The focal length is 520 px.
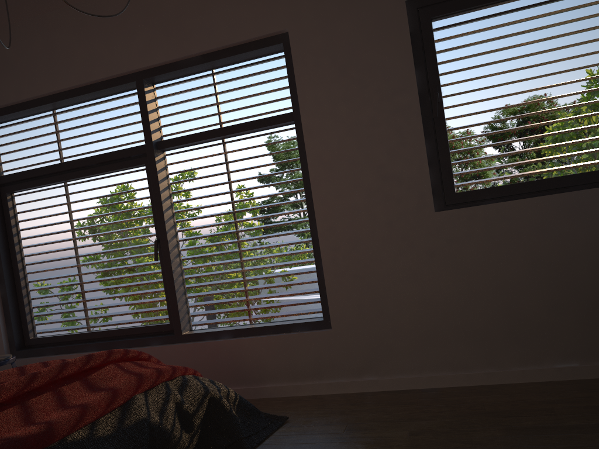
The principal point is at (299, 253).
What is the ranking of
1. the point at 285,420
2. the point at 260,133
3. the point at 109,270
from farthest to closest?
1. the point at 109,270
2. the point at 260,133
3. the point at 285,420

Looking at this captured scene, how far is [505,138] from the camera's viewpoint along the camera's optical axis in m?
3.05

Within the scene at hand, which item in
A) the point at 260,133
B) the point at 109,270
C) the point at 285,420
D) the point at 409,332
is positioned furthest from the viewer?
the point at 109,270

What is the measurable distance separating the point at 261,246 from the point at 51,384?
1.71 m

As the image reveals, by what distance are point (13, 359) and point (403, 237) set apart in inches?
113

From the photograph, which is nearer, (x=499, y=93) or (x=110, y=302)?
(x=499, y=93)

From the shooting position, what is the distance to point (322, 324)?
3398 millimetres

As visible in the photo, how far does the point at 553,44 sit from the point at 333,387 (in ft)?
7.95

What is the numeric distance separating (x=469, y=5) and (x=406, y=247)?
1.46 m

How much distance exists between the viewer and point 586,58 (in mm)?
2906

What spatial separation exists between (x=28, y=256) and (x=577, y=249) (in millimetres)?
3931

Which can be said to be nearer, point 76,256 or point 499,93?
point 499,93

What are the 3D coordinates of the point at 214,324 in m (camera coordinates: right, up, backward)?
(-0.62, -0.52, -3.75)

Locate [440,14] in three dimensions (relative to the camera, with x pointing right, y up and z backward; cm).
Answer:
(84, 142, -308)

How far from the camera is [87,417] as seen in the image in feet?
6.43

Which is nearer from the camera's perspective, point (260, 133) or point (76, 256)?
point (260, 133)

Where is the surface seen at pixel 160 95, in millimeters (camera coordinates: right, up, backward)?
(-1004, 1142, -3742)

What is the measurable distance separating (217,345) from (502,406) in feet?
6.03

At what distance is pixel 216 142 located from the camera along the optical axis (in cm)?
365

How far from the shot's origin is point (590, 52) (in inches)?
114

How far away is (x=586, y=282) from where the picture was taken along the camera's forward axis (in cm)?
291

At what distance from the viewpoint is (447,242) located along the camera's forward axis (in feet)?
10.2

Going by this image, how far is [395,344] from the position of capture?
3.23 metres
